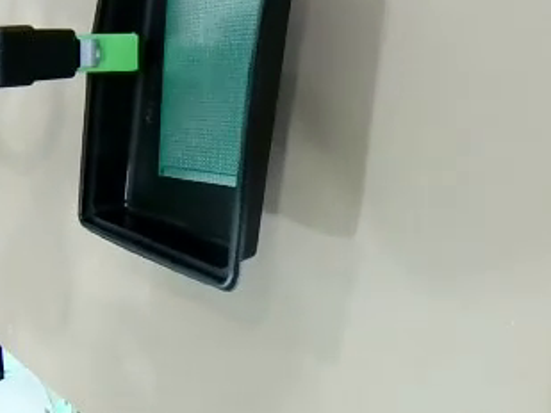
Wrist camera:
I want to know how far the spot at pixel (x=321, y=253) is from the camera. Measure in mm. 339mm.
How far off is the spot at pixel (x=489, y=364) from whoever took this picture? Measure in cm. 27.5cm.
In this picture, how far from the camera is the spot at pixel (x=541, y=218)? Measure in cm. 25.4cm.
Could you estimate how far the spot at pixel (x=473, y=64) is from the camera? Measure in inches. 10.7in.
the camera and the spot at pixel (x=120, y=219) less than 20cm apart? No.
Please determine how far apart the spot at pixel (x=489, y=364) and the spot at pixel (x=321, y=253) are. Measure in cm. 10.8cm.
